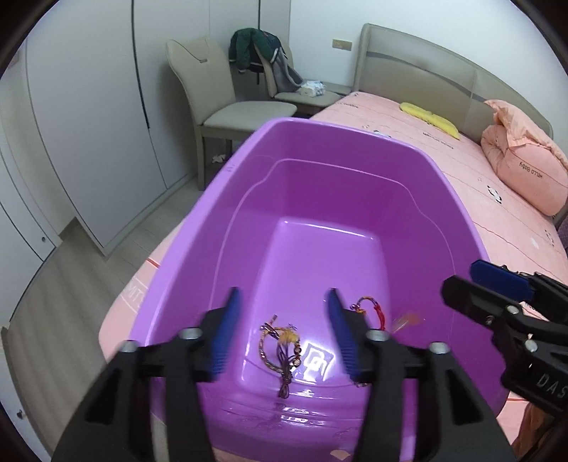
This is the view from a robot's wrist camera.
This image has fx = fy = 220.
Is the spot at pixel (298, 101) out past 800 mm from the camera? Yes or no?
yes

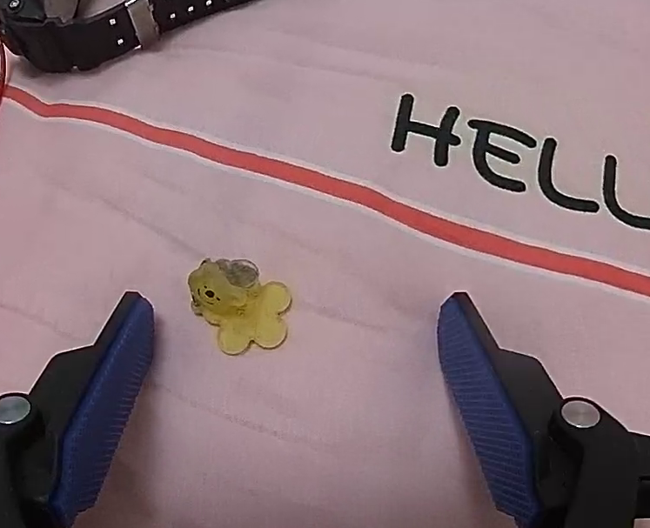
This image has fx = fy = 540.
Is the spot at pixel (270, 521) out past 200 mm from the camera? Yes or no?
no

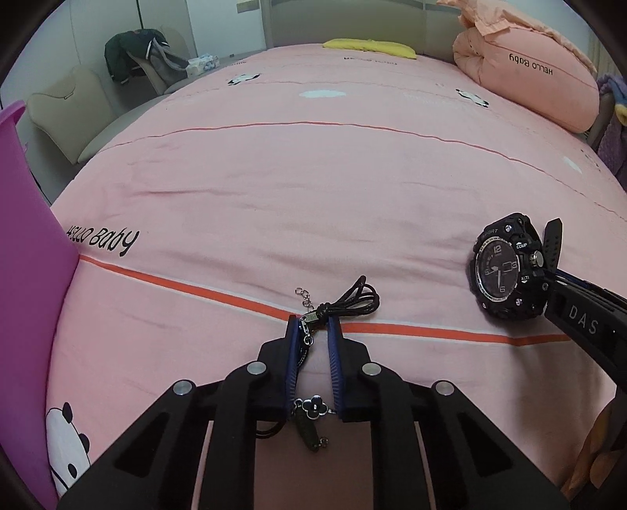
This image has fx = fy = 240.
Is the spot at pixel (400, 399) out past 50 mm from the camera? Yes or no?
yes

